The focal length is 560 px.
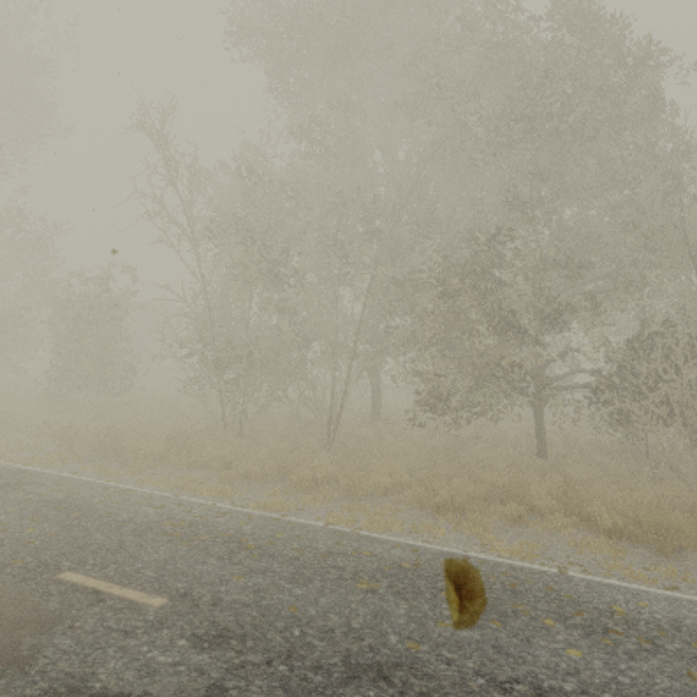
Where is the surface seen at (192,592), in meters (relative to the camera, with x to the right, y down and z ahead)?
(-1.69, 2.62, 6.68)

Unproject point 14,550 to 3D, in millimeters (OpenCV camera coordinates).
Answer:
(-4168, 2456, 7668)

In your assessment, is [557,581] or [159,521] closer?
[557,581]

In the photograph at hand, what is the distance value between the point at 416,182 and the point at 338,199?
12.5 ft

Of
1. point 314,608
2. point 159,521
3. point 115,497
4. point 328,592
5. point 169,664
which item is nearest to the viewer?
point 169,664

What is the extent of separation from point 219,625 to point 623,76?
543 inches

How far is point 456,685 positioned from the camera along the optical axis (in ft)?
16.7

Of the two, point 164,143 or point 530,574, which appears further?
point 164,143

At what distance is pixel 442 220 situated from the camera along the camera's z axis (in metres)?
18.6

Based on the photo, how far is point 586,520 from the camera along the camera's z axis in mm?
10782

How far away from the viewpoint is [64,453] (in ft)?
47.4

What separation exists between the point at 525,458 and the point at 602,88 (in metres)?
9.93

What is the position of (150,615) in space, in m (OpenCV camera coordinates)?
(-1.96, 2.61, 6.12)

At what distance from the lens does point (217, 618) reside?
20.0ft

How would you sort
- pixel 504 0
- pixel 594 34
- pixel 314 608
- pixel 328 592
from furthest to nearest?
1. pixel 504 0
2. pixel 594 34
3. pixel 328 592
4. pixel 314 608

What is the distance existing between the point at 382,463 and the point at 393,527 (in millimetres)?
3417

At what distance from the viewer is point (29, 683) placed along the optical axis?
4969mm

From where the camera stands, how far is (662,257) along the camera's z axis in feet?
44.7

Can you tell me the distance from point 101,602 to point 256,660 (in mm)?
2005

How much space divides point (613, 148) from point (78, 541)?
14.5 metres

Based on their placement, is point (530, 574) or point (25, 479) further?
point (25, 479)

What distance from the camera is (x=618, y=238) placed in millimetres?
14690
